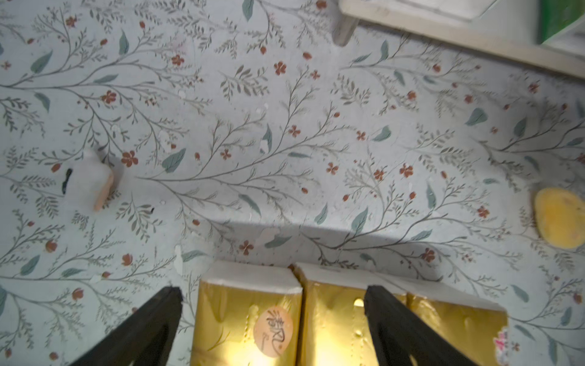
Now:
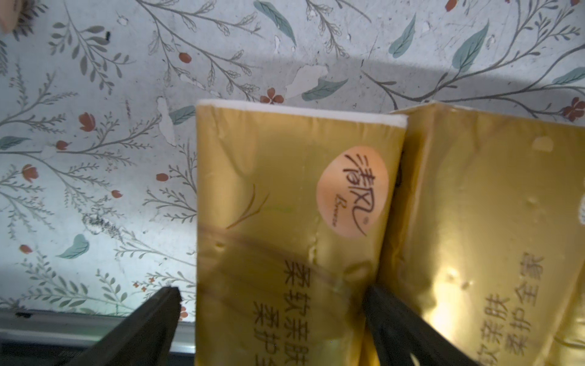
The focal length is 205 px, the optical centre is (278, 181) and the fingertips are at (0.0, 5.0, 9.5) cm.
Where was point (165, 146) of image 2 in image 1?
[175, 276]
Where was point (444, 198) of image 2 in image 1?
[316, 331]
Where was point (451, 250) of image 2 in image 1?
[321, 362]
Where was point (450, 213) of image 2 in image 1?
[319, 340]
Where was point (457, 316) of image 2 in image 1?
out of view
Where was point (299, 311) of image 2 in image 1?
out of view
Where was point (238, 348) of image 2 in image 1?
out of view
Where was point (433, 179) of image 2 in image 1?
[311, 320]
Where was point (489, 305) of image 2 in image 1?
out of view
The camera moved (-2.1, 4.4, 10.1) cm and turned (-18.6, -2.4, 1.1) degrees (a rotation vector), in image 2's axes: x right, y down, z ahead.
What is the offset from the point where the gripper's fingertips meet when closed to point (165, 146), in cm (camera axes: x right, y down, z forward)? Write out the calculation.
In image 1: (175, 276)
Lens distortion: small, but non-square pixels can throw off triangulation
Depth by eye ~ 14.3 cm
Right of the camera = (x - centre x) * depth / focal length = (165 - 278) * 14.3 / 205 = -7.9 cm
Down from the camera = (y - centre y) * depth / focal length = (146 - 181) * 14.3 / 205 = -2.4 cm
Offset = (right, down, depth) - fingertips = (-7.9, -2.4, 14.3) - (0.0, 5.0, 9.5) = (-7.9, -7.4, 4.8) cm
Is that point where the fingertips would close? no
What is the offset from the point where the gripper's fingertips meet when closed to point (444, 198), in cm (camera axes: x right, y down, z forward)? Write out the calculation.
In image 1: (316, 331)
Lens distortion: small
With the camera's turn undone = (316, 331) rotated by (18.6, 2.4, -1.1) degrees = (320, 246)
Shift in x = 320 - 444 = -124 px
Pixels from centre = 320 - 278 = 42 px
Depth = (focal length * move right - pixels from centre * move ahead) / shift = (205 * (-2.1) - 42 * 10.1) / (-124) = (-430.5 - 424.2) / (-124) = -854.7 / (-124) = 6.9 cm
Right of the camera = (x - centre x) * depth / focal length = (444 - 278) * 6.9 / 205 = 5.6 cm
Down from the camera = (y - centre y) * depth / focal length = (198 - 181) * 6.9 / 205 = 0.6 cm
Offset = (right, down, depth) - fingertips = (5.6, 0.6, 6.9) - (0.0, 5.0, 9.5) = (5.6, -4.4, -2.6) cm
Is that point where the fingertips would close? no
